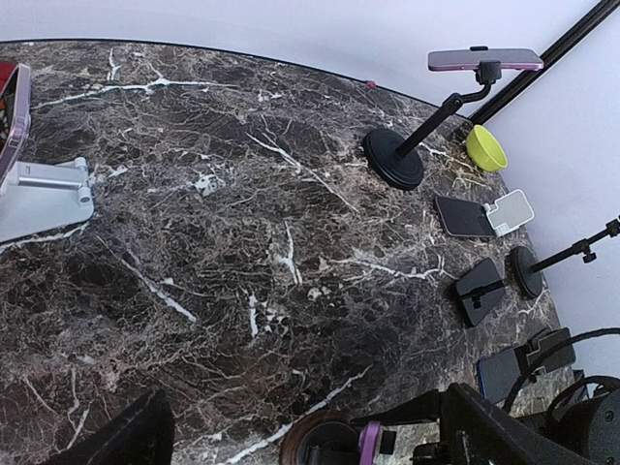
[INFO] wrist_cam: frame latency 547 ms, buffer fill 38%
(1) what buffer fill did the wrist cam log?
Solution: The buffer fill was logged at 38%.
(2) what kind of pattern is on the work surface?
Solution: dark marble with white veins
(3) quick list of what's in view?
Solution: several device stands, a yellow-green cup or bowl, gripper parts, a cable
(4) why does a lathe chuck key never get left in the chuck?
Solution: If the spindle starts, the key can be thrown out and hurt someone.
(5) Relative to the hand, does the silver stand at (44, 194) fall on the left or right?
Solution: left
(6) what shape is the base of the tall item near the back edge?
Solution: round, like a disc
